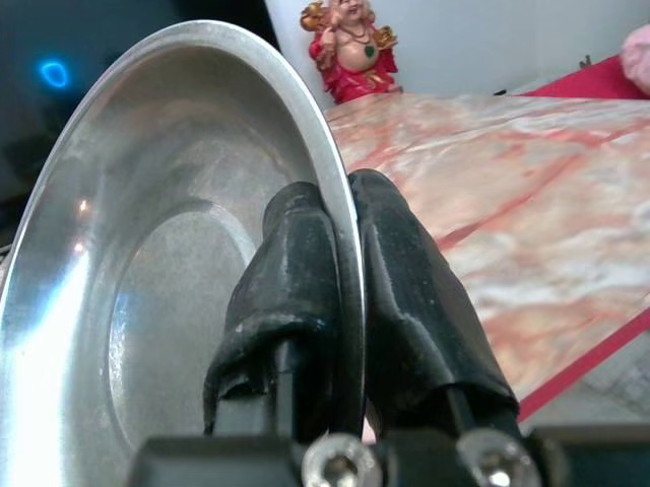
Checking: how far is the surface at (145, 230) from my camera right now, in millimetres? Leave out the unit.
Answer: 171
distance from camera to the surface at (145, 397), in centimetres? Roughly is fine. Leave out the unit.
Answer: 15
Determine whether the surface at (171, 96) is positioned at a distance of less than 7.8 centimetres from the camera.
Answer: Nope.
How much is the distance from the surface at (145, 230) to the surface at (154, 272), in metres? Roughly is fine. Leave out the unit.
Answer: 0.02
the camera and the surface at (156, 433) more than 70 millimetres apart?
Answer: Yep.
